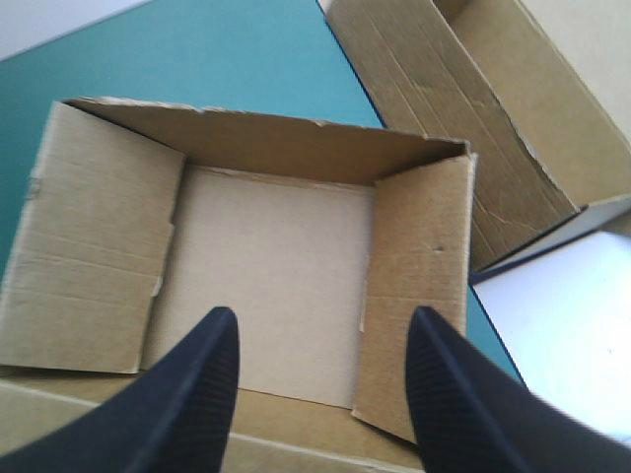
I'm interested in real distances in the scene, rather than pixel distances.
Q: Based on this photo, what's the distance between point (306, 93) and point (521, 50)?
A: As the crow flies, point (306, 93) to point (521, 50) is 7.9in.
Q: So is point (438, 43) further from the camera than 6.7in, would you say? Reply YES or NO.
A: YES
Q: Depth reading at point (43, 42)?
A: In camera coordinates, point (43, 42) has a depth of 19.9in.
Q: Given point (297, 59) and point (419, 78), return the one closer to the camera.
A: Of point (419, 78) and point (297, 59), the one nearer the lens is point (419, 78).
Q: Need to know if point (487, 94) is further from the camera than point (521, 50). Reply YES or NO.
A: NO
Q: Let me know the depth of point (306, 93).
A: By my estimate, point (306, 93) is 18.3in from the camera.
